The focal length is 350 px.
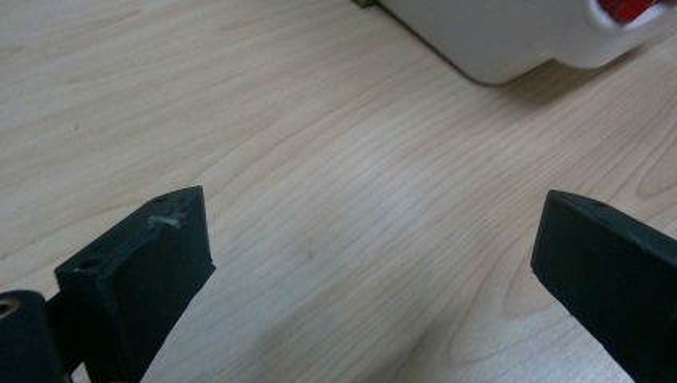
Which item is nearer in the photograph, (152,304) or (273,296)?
(152,304)

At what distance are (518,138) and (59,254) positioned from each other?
0.684ft

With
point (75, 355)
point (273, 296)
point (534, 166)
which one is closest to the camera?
point (75, 355)

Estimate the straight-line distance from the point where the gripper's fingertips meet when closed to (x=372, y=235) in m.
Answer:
0.031

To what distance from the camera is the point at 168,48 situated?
0.211m

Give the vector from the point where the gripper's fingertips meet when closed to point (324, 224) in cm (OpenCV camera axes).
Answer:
(-1.6, 0.7, 3.2)

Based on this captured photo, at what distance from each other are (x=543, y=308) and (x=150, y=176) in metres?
0.171

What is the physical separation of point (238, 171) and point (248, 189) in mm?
11

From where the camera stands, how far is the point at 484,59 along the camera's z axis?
17.7 cm

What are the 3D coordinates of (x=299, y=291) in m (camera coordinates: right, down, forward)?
(-0.014, 0.038, 0.129)

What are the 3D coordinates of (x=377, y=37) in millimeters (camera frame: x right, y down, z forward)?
(25, -96, 215)

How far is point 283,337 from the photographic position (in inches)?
4.75

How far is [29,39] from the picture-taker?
0.217 m

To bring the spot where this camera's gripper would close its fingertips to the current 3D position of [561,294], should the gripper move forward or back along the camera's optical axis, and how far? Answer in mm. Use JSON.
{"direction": "back", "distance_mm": 37}

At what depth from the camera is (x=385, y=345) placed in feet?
0.389

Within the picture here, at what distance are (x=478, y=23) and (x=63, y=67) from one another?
23.3cm

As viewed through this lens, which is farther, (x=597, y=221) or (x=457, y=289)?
(x=457, y=289)

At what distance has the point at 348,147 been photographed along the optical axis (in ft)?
0.546

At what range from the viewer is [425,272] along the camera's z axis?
133 millimetres

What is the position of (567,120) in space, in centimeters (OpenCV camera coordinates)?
(11.8, -3.6, 17.6)

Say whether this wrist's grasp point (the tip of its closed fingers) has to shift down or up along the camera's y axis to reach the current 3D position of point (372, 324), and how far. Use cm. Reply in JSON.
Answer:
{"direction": "down", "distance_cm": 4.1}

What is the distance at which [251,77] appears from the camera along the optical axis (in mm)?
195

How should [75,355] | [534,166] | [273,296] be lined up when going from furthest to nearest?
[534,166], [273,296], [75,355]

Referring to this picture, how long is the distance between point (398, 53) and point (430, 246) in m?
0.125

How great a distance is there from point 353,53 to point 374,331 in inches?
6.17

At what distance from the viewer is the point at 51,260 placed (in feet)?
0.442
